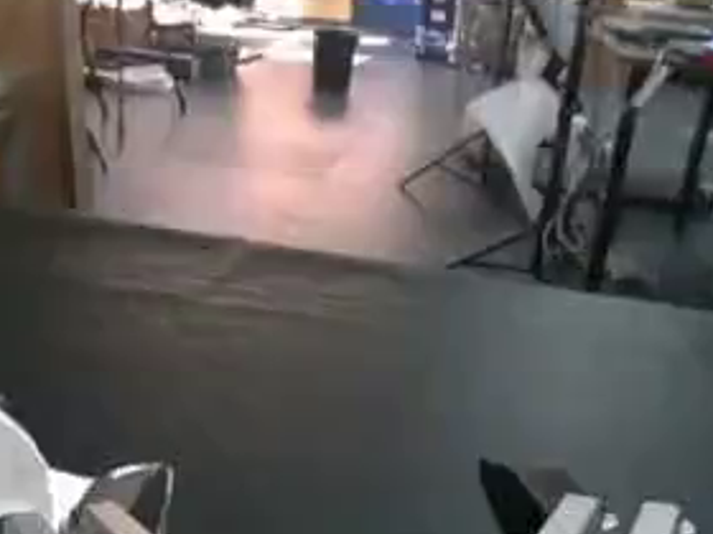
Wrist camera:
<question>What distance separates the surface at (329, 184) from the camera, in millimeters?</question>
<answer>3612 mm.</answer>
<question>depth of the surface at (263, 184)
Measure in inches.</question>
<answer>139.4 in.</answer>
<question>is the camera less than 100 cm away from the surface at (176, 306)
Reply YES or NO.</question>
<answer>YES.</answer>
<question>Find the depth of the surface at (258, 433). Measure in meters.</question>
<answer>0.408 m.</answer>
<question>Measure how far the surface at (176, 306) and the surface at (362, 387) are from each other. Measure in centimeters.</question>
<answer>14.4 cm.</answer>
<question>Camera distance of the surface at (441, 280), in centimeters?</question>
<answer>59.9 cm.</answer>
